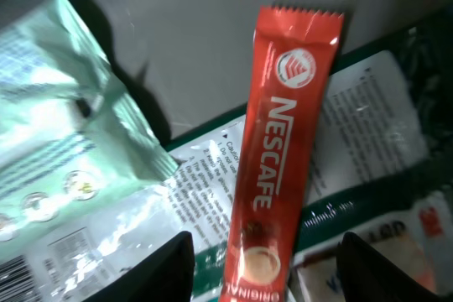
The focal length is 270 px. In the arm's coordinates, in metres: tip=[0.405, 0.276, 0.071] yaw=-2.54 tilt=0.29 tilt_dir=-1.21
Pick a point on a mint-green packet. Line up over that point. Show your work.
Mint-green packet: at (92, 158)
Going straight down, the gripper lands at: (258, 220)
Offset right in the picture ≈ -0.066 m
Offset up in the picture ≈ 0.027 m
Picture right, in the arm's axes = (cos(yaw), sin(yaw)) = (cos(-2.54), sin(-2.54)) = (-0.824, -0.566)
Picture up, in the arm's axes = (-sin(yaw), cos(yaw)) = (0.566, -0.824)
Move = offset right × picture right + offset up × picture up = -0.066 × (-0.824, -0.566) + 0.027 × (0.566, -0.824) = (0.070, 0.015) m
New position = tip + move = (0.405, 0.276) + (0.070, 0.015) = (0.475, 0.291) m
Length of the move = √(0.070² + 0.015²) = 0.072 m
Lined up to begin with (within 0.02 m)? 0.072 ≥ 0.02, so no
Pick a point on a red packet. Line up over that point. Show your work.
Red packet: at (296, 39)
Going straight down, the gripper lands at: (258, 220)
Offset right in the picture ≈ 0.015 m
Offset up in the picture ≈ 0.075 m
Picture right, in the arm's axes = (cos(yaw), sin(yaw)) = (cos(-2.54), sin(-2.54)) = (-0.824, -0.566)
Picture up, in the arm's axes = (-sin(yaw), cos(yaw)) = (0.566, -0.824)
Move = offset right × picture right + offset up × picture up = 0.015 × (-0.824, -0.566) + 0.075 × (0.566, -0.824) = (0.030, -0.070) m
New position = tip + move = (0.405, 0.276) + (0.030, -0.070) = (0.435, 0.206) m
Length of the move = √(0.030² + (-0.070)²) = 0.076 m
Lined up to begin with (within 0.02 m)? 0.076 ≥ 0.02, so no
